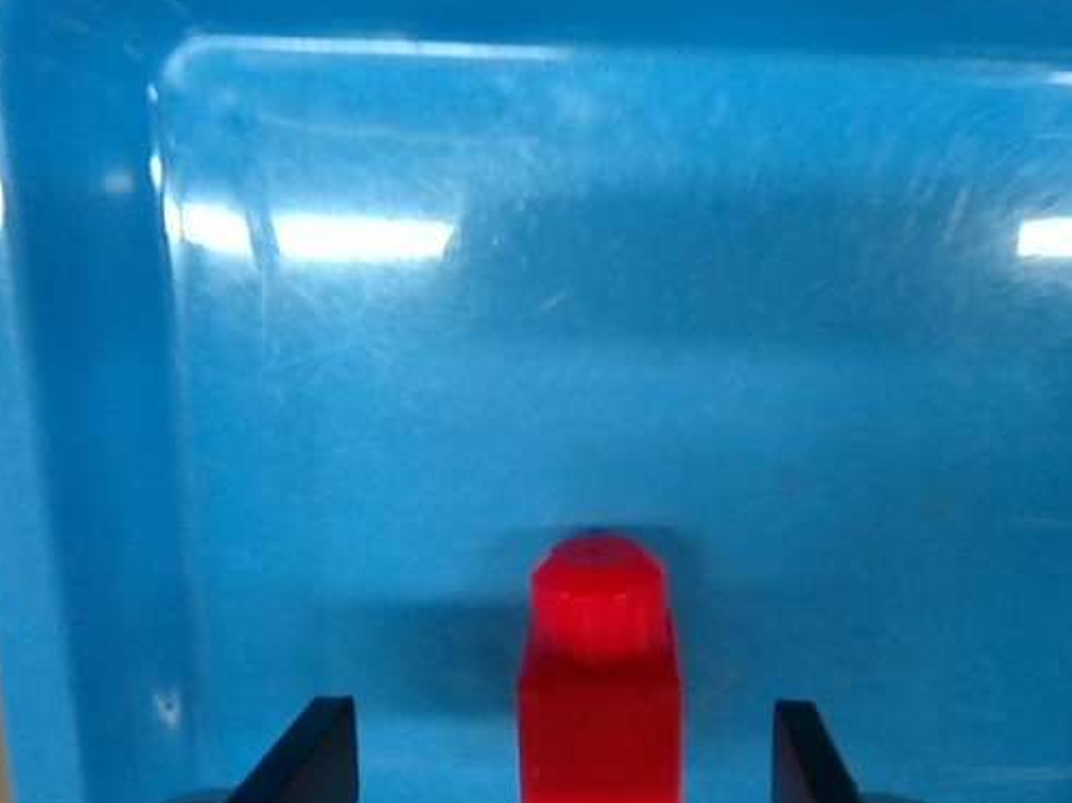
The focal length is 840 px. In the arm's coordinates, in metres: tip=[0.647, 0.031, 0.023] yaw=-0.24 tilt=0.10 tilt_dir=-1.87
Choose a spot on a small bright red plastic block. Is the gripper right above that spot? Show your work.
Small bright red plastic block: at (600, 711)
Where the gripper would land: (562, 761)
Gap right in the picture ≈ 0.008 m
Gap up in the picture ≈ 0.015 m
Picture right, in the arm's axes = (cos(yaw), sin(yaw)) = (cos(-0.24), sin(-0.24)) = (0.971, -0.238)
Picture up, in the arm's axes = (-sin(yaw), cos(yaw)) = (0.238, 0.971)
Move = gap right × picture right + gap up × picture up = 0.008 × (0.971, -0.238) + 0.015 × (0.238, 0.971) = (0.011, 0.013) m
Goal = tip + move = (0.647, 0.031) + (0.011, 0.013) = (0.658, 0.044) m
Length of the move = √(0.011² + 0.013²) = 0.017 m
Lined up (within 0.02 m)? 0.017 < 0.02, so yes
